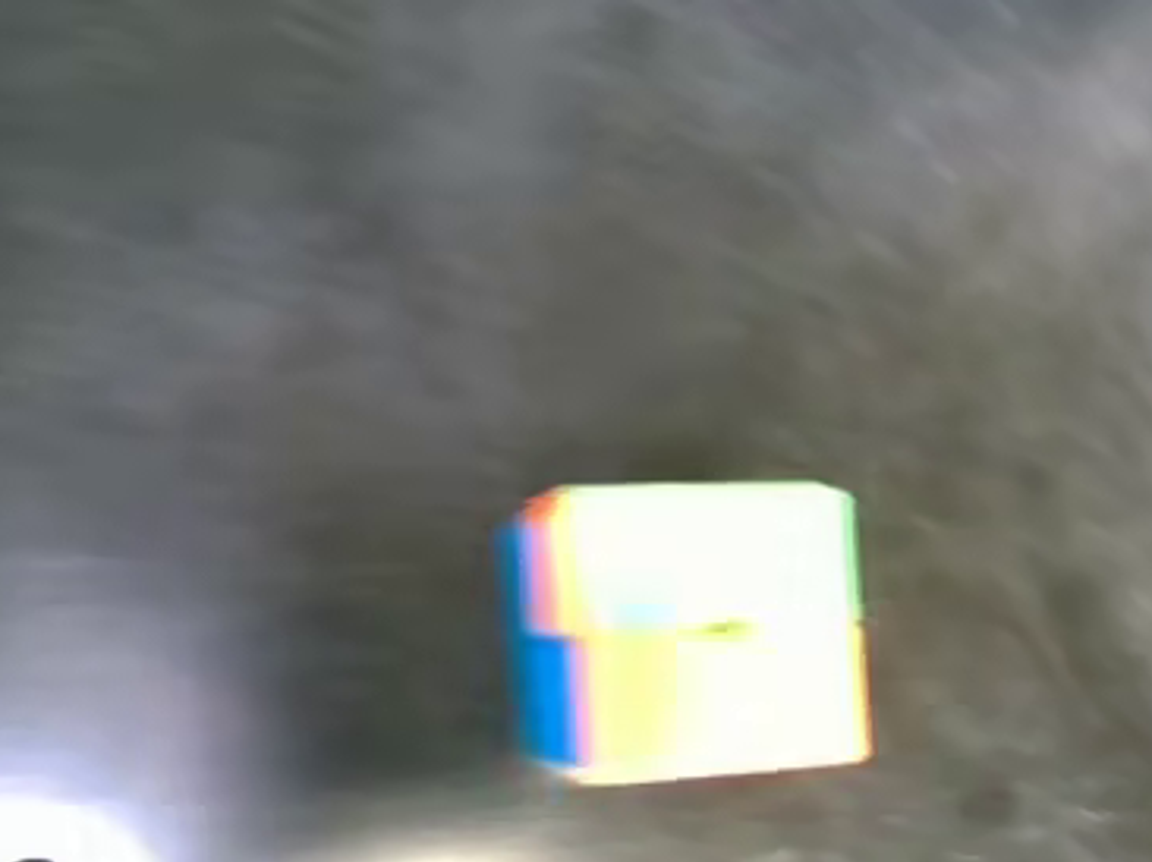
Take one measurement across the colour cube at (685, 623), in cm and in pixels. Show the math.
Physical size: about 5.3 cm
Edges: (673, 487), (699, 775)
Size in the image = sqrt((699 - 673)^2 + (775 - 487)^2) = 289 px
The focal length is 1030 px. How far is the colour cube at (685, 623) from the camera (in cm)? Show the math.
Depth = focal length * physical size / size in the image = 1030 * 5.3 / 289 = 18.9 cm
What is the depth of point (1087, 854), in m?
0.26
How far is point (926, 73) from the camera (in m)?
0.26
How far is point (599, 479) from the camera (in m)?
0.23
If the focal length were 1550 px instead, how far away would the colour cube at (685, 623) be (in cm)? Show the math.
Depth = focal length * physical size / size in the image = 1550 * 5.3 / 289 = 28.4 cm
